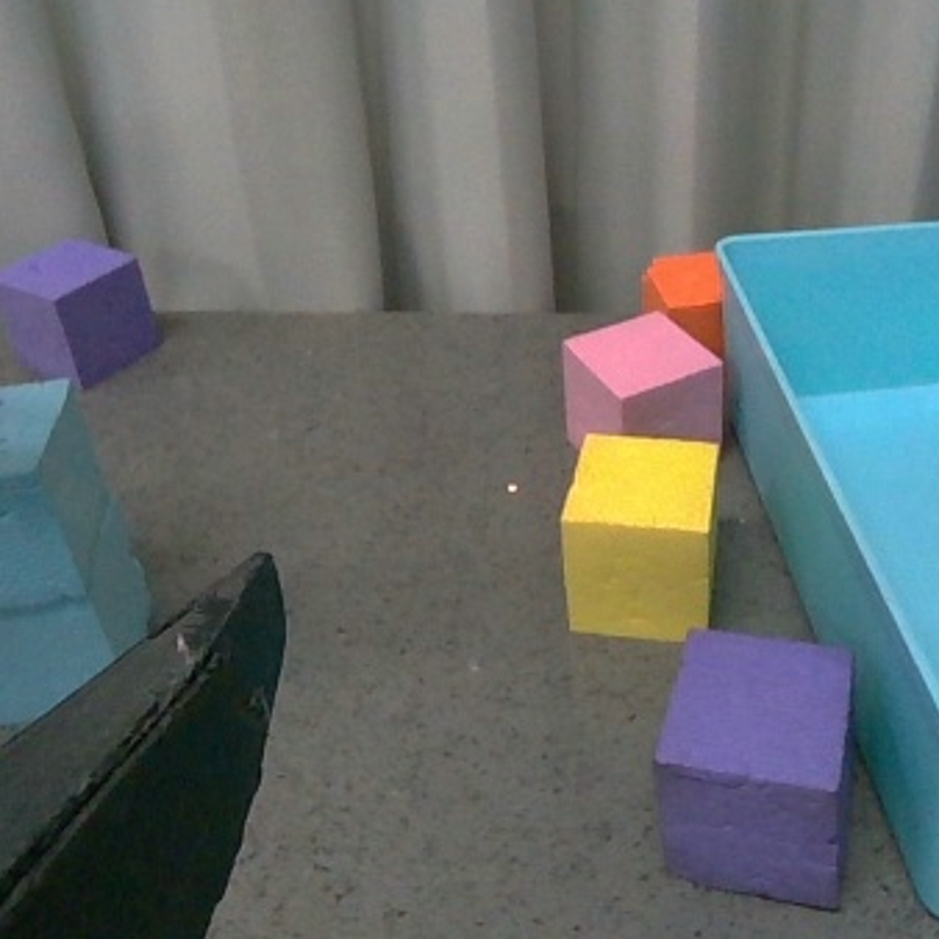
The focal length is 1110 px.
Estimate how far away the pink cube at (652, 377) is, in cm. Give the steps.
True size ≈ 7.8 cm
Edges: (566, 381), (721, 375)
Size in the image = √((721 - 566)² + (381 - 375)²) = 155 px
Distance = focal length × true size / size in the image = 1110 × 7.8 / 155 = 55.9 cm
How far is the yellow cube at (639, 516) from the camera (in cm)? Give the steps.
True size ≈ 8.2 cm
Edges: (630, 635), (645, 438)
Size in the image = √((645 - 630)² + (635 - 438)²) = 198 px
Distance = focal length × true size / size in the image = 1110 × 8.2 / 198 = 46.0 cm
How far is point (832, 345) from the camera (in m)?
0.612
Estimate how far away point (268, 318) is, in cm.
71.4
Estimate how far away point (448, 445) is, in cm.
58.8
